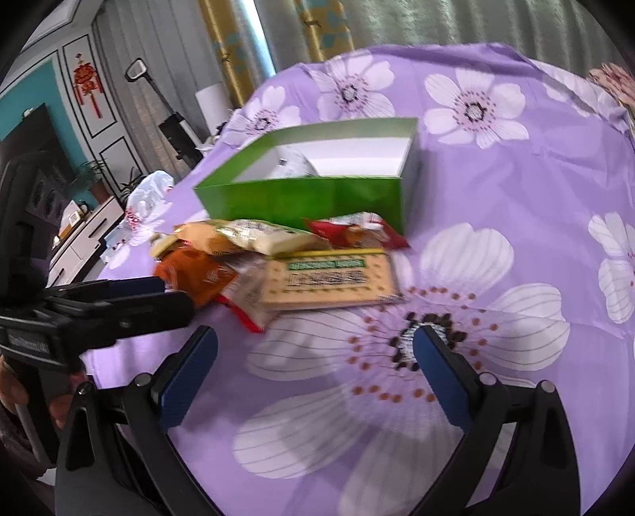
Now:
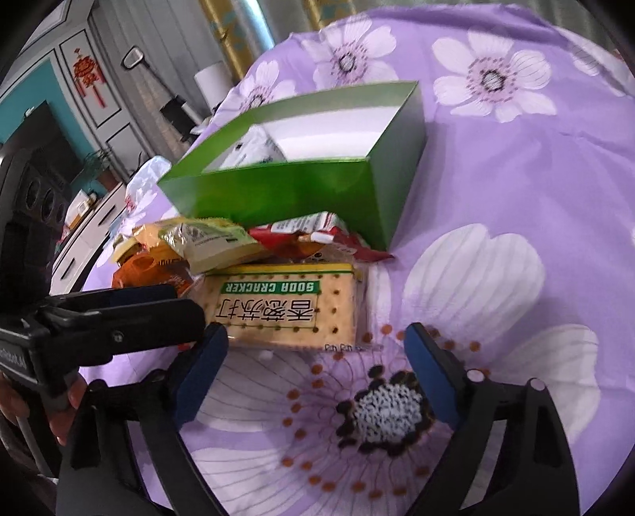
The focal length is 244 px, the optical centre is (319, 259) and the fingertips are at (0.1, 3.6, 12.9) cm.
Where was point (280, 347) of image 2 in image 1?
[345, 302]
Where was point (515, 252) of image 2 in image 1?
[492, 241]
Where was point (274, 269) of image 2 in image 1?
[327, 252]
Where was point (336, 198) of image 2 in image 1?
[367, 205]
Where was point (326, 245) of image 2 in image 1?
[369, 234]
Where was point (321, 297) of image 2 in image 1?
[368, 269]
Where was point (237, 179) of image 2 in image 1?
[280, 188]
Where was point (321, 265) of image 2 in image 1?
[362, 249]
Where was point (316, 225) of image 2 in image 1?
[362, 220]
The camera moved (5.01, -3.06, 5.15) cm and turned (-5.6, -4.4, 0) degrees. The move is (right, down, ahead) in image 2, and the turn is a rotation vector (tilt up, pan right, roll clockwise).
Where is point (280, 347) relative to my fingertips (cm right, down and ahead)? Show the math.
Match in image 1: (345, 302)
Lens distortion: small
Corrected for the turn = (345, 302) rotated by (5.6, 4.4, 0) degrees = (364, 278)
Shift in x = 364 - 280 = 84 px
Pixels from centre = 364 - 319 = 45 px
Depth = (focal length * move right - pixels from centre * move ahead) / shift = (244 * 5.01 - 45 * 5.15) / 84 = (1222.44 - 231.75) / 84 = 990.69 / 84 = 11.8 cm
Right of the camera ~ -2.0 cm
Down from the camera ~ 4.5 cm
Offset = (right, down, depth) - fingertips = (-2.0, 4.5, 11.8) - (0.1, 3.6, 12.9) = (-2.1, 0.9, -1.1) cm
If I closed now, would that point be between the fingertips? maybe
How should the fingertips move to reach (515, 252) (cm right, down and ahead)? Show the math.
Match in image 1: (492, 241)
Lens distortion: too large to triangulate
Depth by eye ~ 11.9 cm
Right of the camera ~ 12.7 cm
Down from the camera ~ -0.4 cm
Offset = (right, down, depth) - fingertips = (12.7, -0.4, 11.9) - (0.1, 3.6, 12.9) = (12.6, -4.0, -1.0) cm
If I closed now, would that point be between the fingertips? no
